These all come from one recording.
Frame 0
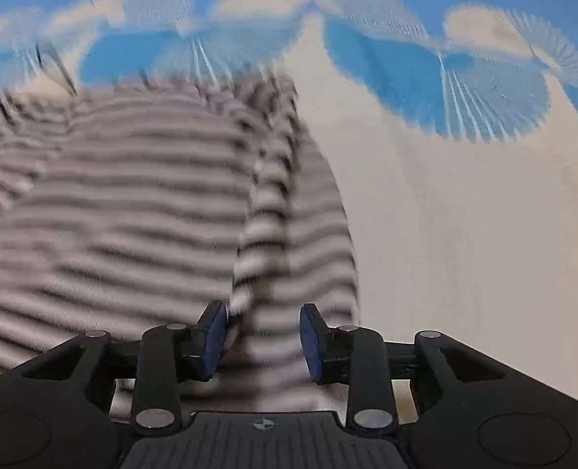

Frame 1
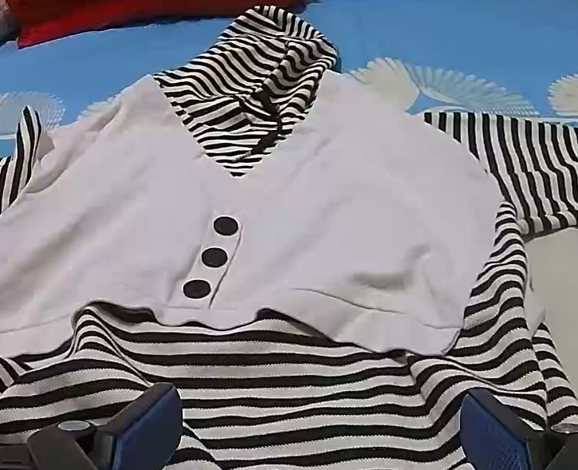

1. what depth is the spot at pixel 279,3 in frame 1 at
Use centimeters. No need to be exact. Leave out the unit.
104
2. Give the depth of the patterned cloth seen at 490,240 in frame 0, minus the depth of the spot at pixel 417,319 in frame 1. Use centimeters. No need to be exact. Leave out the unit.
-14
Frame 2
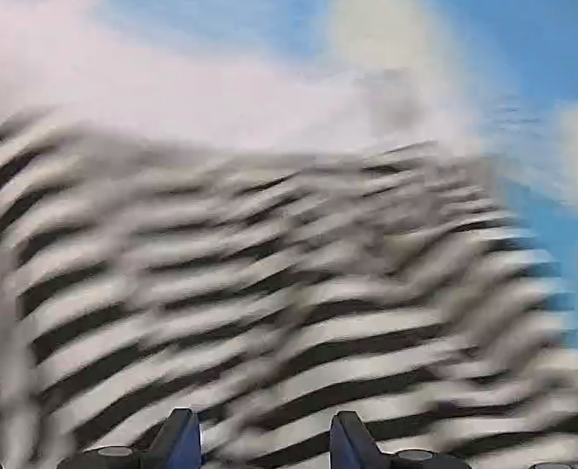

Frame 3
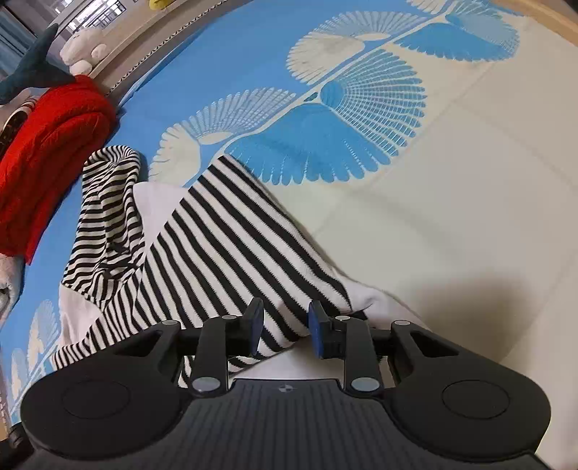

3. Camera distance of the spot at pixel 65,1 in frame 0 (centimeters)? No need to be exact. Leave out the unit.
48
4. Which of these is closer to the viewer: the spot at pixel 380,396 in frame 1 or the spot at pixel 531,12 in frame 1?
spot at pixel 380,396 in frame 1
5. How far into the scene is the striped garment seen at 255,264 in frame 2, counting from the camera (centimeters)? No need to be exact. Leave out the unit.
29
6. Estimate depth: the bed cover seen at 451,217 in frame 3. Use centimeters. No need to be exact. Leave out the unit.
19
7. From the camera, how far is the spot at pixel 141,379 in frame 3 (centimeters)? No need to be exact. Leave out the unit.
5
